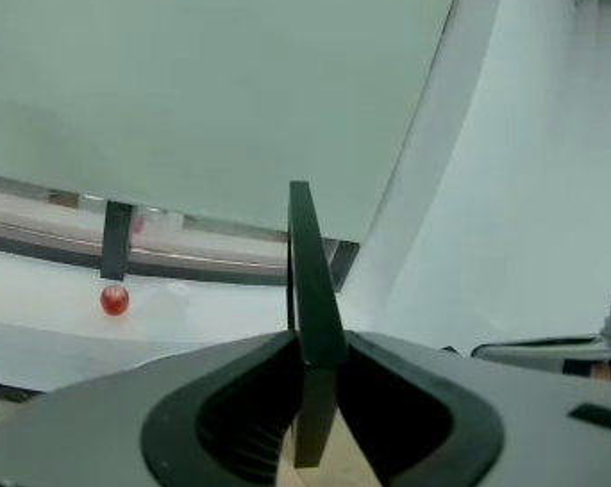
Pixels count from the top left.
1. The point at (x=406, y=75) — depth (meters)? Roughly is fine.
0.83 m
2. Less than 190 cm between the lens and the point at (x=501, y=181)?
yes
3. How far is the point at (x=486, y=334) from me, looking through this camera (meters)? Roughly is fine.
1.52 m
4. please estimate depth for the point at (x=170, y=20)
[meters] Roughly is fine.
0.49 m
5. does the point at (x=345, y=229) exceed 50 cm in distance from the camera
yes
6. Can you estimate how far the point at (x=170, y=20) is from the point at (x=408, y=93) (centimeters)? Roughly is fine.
82 cm
